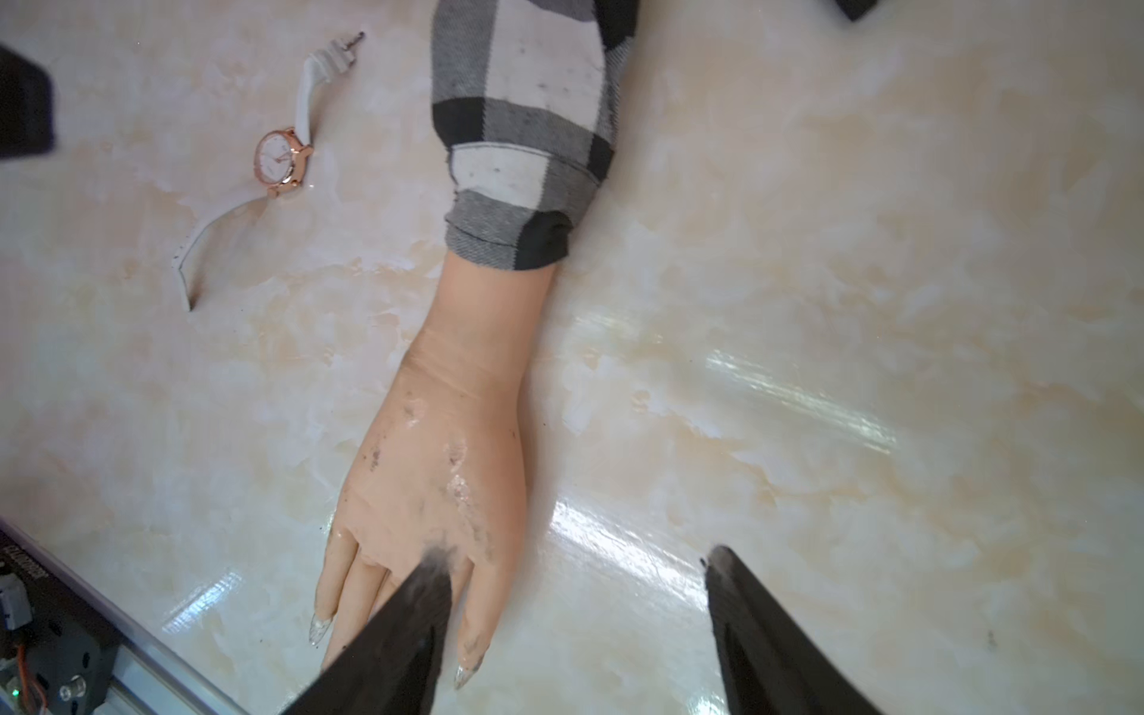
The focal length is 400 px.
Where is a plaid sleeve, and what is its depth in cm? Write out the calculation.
Position in the image: (530, 61)
Edges: (438, 134), (615, 134)
Apparent size = 615 − 438 = 177 px
Physical size ≈ 6.6 cm
Distance = focal length × physical size ÷ apparent size = 400 × 6.6 ÷ 177 = 14.9 cm
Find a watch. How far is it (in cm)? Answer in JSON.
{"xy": [283, 150], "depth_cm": 22.6}
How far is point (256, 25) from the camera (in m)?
0.231
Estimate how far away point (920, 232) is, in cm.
15.5
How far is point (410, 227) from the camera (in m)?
0.207
